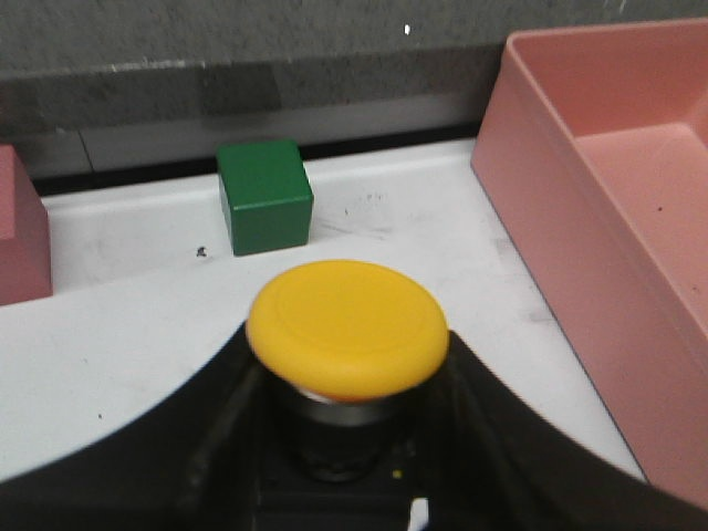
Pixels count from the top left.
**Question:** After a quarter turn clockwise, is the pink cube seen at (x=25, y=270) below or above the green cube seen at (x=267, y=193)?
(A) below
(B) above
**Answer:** (B) above

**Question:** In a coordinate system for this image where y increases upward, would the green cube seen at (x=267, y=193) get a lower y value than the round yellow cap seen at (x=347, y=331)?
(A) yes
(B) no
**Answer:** (B) no

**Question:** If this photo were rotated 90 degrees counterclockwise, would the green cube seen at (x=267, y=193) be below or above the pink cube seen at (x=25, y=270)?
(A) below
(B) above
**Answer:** (B) above

